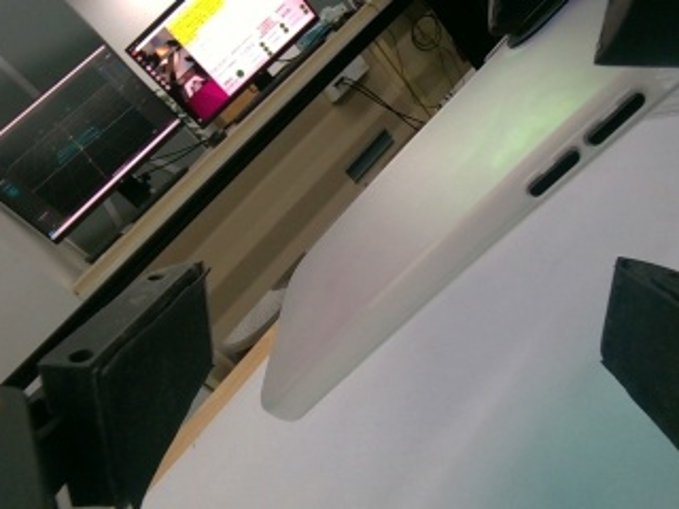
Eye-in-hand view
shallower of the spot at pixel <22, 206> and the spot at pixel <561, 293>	spot at pixel <561, 293>
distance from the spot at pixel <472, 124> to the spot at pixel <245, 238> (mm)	1359
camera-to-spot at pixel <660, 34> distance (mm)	66
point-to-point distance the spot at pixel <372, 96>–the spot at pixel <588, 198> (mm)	1367
